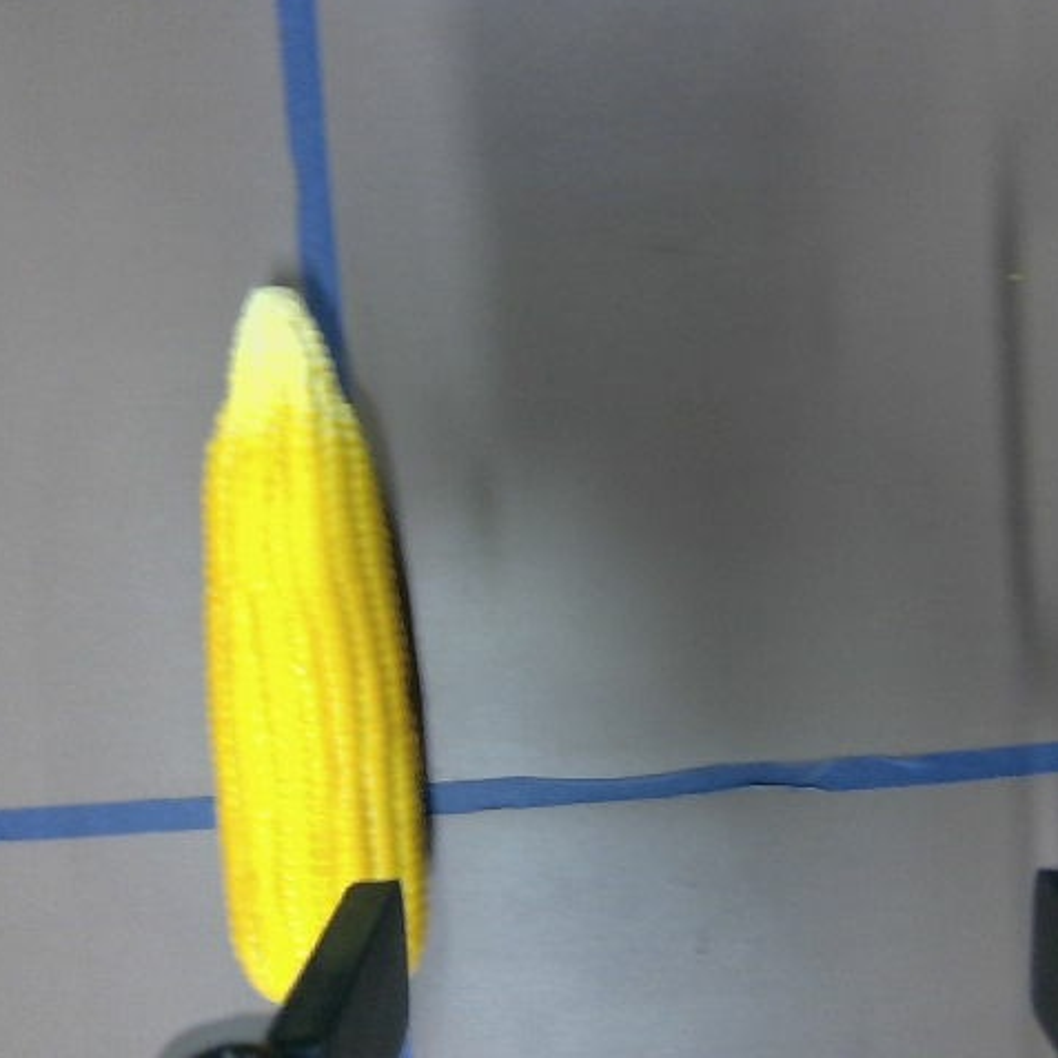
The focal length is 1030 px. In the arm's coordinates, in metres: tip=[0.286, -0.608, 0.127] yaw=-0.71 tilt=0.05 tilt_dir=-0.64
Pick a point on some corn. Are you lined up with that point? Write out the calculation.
Corn: at (316, 704)
Going straight down, the gripper lands at: (649, 666)
Offset right in the image ≈ -0.087 m
Offset up in the image ≈ 0.004 m
Image right, in the arm's axes = (cos(yaw), sin(yaw)) = (cos(-0.71), sin(-0.71)) = (0.758, -0.652)
Image up, in the arm's axes = (-sin(yaw), cos(yaw)) = (0.652, 0.758)
Move = offset right * image right + offset up * image up = -0.087 * (0.758, -0.652) + 0.004 * (0.652, 0.758) = (-0.063, 0.060) m
Target = tip + move = (0.286, -0.608) + (-0.063, 0.060) = (0.223, -0.548) m
Length of the move = sqrt((-0.063)^2 + 0.060^2) = 0.087 m
Lined up (within 0.02 m)? 0.087 >= 0.02, so no
